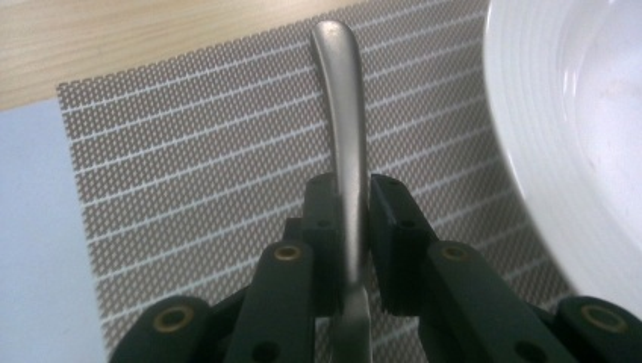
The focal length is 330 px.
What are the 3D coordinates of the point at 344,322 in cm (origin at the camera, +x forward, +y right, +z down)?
(8.6, 0.6, 3.7)

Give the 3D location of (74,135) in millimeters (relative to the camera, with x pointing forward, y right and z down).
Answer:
(114, -86, -16)

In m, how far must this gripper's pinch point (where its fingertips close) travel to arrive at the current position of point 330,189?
0.03

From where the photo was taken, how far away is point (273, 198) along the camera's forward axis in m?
0.11

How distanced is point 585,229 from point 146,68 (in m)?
0.15

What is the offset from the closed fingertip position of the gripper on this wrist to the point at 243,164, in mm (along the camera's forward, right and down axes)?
(1, -37, -14)

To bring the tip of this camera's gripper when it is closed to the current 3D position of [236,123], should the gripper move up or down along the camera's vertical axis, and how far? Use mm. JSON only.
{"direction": "up", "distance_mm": 29}

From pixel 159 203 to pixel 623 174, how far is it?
16.1 centimetres

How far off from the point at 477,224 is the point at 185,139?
0.349ft

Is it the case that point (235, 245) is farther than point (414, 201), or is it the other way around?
point (235, 245)

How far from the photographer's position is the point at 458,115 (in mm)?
126

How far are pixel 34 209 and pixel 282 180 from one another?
0.263 feet

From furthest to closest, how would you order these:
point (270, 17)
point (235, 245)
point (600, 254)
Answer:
point (270, 17) → point (235, 245) → point (600, 254)

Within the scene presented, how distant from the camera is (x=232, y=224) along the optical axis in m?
0.11

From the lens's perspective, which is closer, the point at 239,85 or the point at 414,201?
the point at 414,201

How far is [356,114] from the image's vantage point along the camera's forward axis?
0.12m

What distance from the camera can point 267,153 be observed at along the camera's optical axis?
0.12m

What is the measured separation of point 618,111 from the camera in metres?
0.12

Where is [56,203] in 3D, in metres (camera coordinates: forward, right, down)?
(0.106, -0.086, 0.007)

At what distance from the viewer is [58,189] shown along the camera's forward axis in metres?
0.11

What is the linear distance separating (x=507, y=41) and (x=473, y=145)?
0.123 feet

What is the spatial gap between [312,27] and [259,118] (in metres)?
0.05

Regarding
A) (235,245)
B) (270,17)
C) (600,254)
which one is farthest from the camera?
(270,17)

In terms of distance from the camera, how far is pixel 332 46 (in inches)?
4.74

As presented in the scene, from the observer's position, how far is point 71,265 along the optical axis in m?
0.10

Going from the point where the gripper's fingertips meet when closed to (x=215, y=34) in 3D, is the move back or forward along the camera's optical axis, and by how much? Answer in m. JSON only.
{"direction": "forward", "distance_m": 0.024}

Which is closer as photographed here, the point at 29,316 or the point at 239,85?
the point at 29,316
